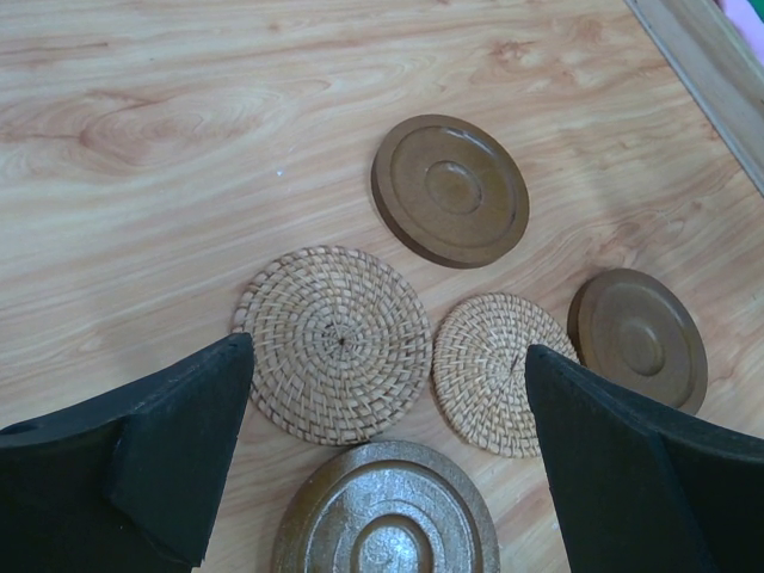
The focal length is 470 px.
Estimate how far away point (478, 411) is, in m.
0.263
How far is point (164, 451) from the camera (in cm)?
9.2
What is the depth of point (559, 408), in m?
0.118
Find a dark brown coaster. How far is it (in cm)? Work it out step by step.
Location: (390, 506)
Opposite edges: (289, 507), (486, 507)
Span in the image = 486 − 289 = 197 px
Real span ≈ 10.0 cm
Distance = focal length × real span ÷ span in the image = 470 × 10.0 ÷ 197 = 23.9 cm
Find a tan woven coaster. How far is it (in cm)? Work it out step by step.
Location: (338, 325)
Opposite edges: (308, 249), (365, 440)
Span in the image = √((365 − 308)² + (440 − 249)²) = 199 px
Real span ≈ 10.7 cm
Distance = focal length × real span ÷ span in the image = 470 × 10.7 ÷ 199 = 25.3 cm
